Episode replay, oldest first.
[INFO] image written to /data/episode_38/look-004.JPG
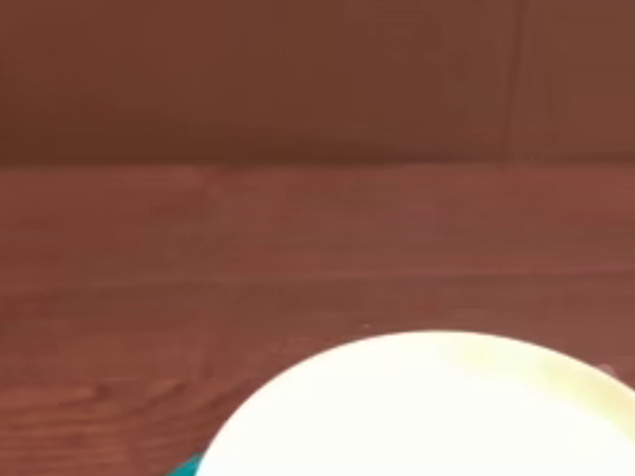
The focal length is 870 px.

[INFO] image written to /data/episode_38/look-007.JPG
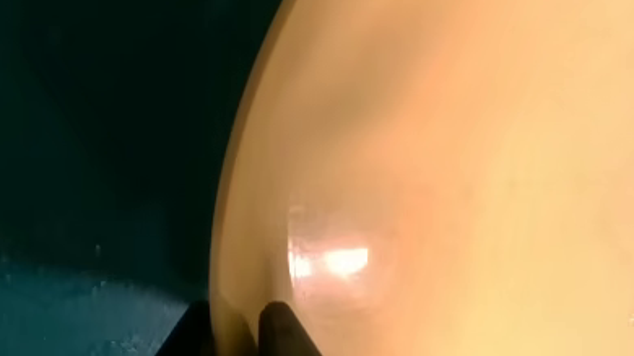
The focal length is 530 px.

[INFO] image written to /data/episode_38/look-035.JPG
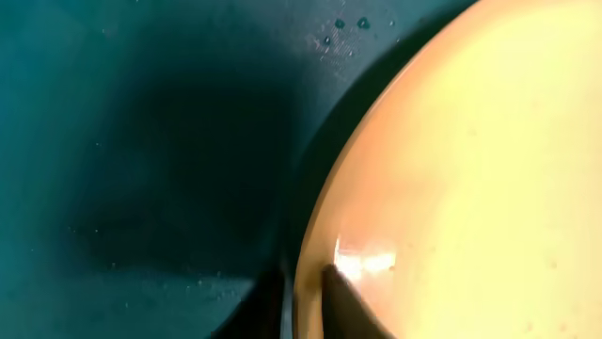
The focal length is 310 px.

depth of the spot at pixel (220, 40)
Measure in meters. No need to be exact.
0.08
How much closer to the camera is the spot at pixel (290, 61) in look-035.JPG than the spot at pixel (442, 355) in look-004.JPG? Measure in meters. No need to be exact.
0.26
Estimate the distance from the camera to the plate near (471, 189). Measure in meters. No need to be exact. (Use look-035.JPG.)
0.10
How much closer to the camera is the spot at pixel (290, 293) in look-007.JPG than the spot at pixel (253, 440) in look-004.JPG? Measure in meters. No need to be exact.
0.21
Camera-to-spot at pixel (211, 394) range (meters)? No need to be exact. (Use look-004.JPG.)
0.39
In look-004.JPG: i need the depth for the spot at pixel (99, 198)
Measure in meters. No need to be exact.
0.57
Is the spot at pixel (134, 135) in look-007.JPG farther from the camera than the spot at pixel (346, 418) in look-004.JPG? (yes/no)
No
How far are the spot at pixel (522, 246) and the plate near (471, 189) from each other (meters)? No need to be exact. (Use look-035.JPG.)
0.03
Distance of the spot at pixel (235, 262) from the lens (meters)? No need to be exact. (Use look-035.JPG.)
0.10
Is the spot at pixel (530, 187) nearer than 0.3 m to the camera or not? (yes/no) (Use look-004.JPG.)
No
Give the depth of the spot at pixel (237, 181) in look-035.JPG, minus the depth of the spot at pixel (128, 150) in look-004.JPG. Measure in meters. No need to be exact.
-0.53
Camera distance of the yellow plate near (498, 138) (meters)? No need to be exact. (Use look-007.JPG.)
0.10
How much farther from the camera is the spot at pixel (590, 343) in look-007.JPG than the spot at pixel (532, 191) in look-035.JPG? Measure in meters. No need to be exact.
0.02
